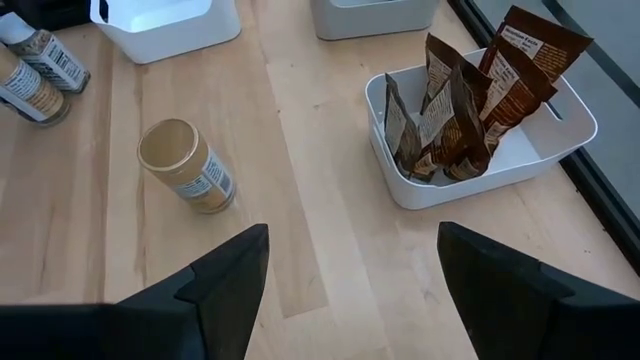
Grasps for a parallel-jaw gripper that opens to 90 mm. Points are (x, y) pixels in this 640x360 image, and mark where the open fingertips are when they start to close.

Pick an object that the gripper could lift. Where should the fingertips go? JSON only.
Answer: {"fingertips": [[150, 187], [214, 135]]}

